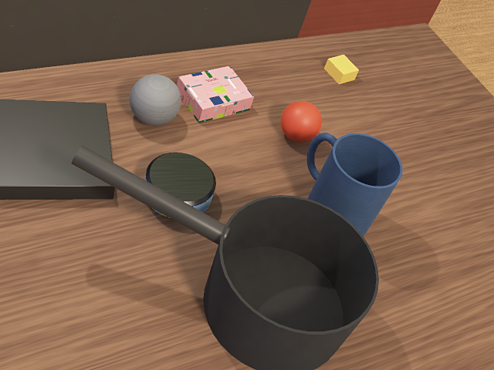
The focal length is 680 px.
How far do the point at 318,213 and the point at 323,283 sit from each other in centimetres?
9.3

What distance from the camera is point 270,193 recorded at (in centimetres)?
87.3

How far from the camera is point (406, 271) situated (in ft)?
2.768

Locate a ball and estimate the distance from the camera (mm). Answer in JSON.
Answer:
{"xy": [155, 99], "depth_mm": 851}

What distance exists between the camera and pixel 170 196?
69.0 centimetres

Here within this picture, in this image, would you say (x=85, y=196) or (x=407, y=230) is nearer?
(x=85, y=196)

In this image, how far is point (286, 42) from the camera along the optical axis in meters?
1.097

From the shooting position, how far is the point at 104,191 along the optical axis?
790 mm

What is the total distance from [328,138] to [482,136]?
1.170 feet

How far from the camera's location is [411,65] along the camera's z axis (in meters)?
1.142

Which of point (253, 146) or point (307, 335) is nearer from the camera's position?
point (307, 335)

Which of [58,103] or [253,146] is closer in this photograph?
[58,103]

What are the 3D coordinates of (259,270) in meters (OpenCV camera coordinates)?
(0.015, 0.100, 0.785)

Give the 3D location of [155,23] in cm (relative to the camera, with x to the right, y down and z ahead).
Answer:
(-18.8, -33.3, 139.5)

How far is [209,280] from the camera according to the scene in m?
0.716

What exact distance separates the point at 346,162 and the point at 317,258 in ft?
0.446

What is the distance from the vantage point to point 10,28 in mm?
1247

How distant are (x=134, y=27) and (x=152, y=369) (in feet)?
2.865

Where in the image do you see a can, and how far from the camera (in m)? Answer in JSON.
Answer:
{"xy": [183, 179], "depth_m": 0.805}
